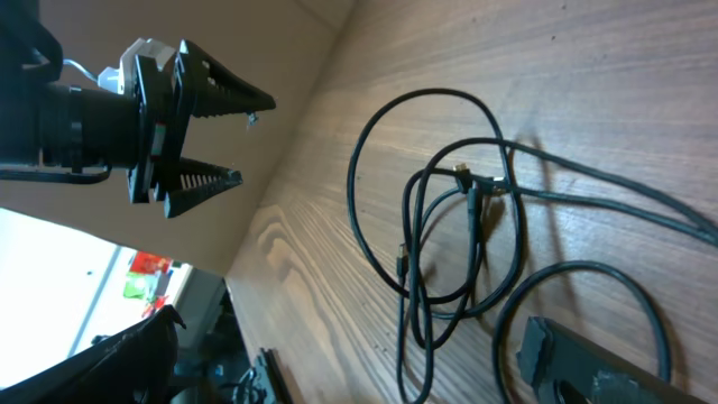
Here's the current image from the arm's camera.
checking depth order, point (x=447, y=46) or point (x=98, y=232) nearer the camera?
point (x=447, y=46)
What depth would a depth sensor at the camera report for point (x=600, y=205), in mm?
approx. 251 mm
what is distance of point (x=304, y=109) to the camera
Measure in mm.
approx. 894 mm
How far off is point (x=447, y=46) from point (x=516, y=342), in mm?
approx. 383 mm
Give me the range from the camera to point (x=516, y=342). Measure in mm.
approx. 265 mm
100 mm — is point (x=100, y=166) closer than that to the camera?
no
